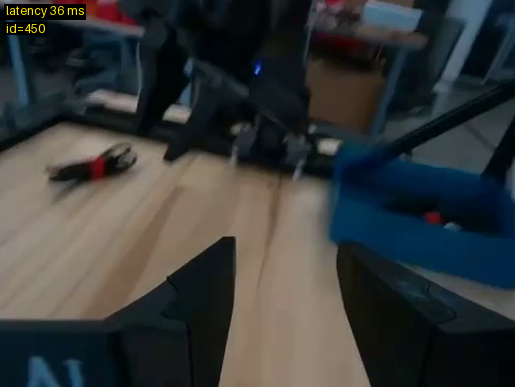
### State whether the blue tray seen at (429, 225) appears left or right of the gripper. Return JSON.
{"result": "right"}

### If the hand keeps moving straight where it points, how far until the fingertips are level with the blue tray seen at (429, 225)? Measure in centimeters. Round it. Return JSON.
{"result_cm": 26}

